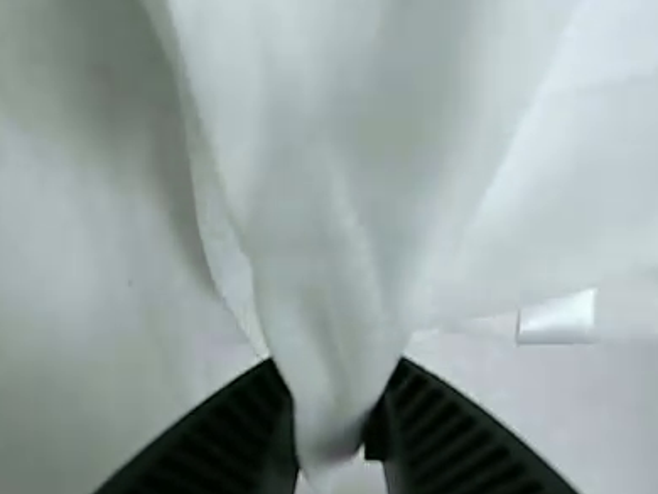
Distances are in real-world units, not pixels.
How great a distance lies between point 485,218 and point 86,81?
0.091m

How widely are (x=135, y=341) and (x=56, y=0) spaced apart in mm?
86

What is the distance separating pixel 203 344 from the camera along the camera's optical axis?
202mm

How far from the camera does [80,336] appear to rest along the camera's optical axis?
0.660 feet

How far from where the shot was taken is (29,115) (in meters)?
0.172

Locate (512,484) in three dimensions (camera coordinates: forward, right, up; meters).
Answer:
(0.095, 0.023, -0.030)

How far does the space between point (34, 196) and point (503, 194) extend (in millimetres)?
108

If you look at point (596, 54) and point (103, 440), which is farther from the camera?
point (103, 440)

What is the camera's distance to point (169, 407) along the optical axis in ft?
0.698

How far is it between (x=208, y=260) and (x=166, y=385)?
1.65 inches

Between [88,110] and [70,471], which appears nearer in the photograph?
[88,110]

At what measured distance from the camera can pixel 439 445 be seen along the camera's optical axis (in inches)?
4.15

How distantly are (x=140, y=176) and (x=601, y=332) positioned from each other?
0.124 metres

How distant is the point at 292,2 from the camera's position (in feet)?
0.499

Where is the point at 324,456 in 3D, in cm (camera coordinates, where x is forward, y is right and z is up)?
(12.5, -0.1, -3.4)

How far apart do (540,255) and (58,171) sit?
11.2 centimetres

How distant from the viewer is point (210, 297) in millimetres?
194

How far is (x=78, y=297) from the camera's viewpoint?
195mm

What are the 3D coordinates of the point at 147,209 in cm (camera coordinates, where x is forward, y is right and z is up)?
(18.3, -4.2, 0.9)

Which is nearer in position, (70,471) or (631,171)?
(631,171)

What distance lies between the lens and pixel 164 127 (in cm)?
17.2
